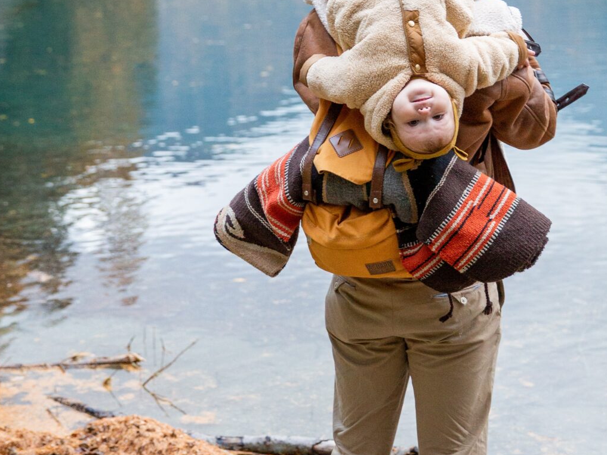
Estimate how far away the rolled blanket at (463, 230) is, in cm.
248.4
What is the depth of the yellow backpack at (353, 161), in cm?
254.5
